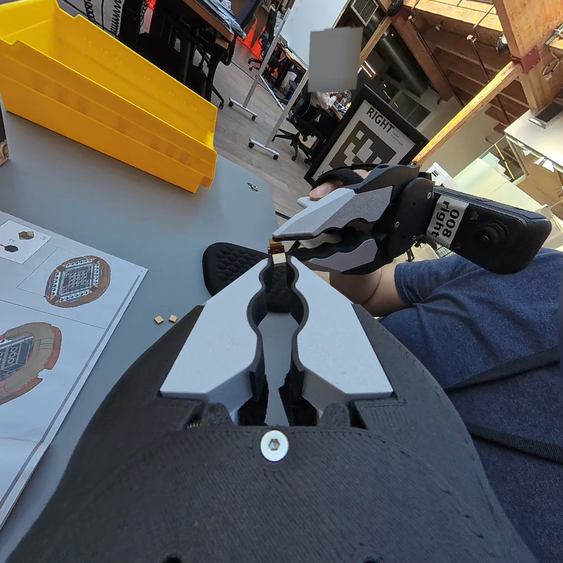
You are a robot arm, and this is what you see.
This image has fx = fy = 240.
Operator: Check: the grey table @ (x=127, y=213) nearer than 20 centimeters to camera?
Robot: no
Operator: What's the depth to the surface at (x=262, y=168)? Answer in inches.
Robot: approx. 101.5 inches
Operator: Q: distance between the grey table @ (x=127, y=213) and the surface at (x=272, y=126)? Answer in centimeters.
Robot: approx. 414.1 centimeters
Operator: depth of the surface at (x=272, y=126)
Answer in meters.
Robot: approx. 3.755 meters
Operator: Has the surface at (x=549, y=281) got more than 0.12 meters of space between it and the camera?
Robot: yes
